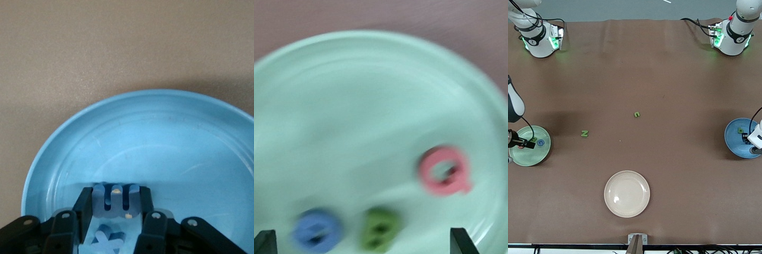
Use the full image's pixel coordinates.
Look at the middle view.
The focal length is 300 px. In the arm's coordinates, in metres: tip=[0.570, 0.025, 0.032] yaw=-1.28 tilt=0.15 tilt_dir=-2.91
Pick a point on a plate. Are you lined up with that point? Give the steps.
Plate: at (328, 95)
Where the gripper would land: (366, 201)
Gap right in the picture ≈ -0.020 m
Gap up in the picture ≈ 0.072 m
Picture right, in the arm's axes = (cos(yaw), sin(yaw)) = (cos(-1.28), sin(-1.28)) = (0.287, -0.958)
Picture up, in the arm's axes = (-sin(yaw), cos(yaw)) = (0.958, 0.287)
Move = gap right × picture right + gap up × picture up = -0.020 × (0.287, -0.958) + 0.072 × (0.958, 0.287) = (0.063, 0.040) m
Goal = tip + move = (0.570, 0.025) + (0.063, 0.040) = (0.633, 0.065) m
Distance to move = √(0.063² + 0.040²) = 0.075 m
Lined up (within 0.02 m)? 0.075 ≥ 0.02, so no
